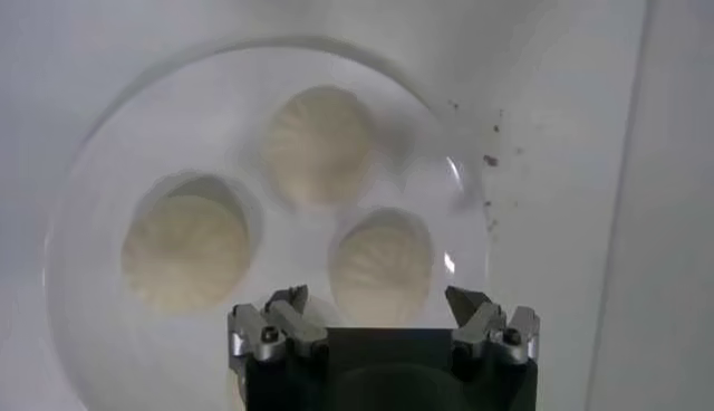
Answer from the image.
(1) Figure out whether pixel (630,164) or pixel (324,99) is nearer the camera. Reply in plain English.
Solution: Pixel (324,99) is in front.
(2) Point to the plate.
Solution: (102,169)
(3) In three-dimensional space, how far apart are pixel (251,124) and pixel (182,238)? Reply in plain English.
Solution: Just about 3.7 inches.
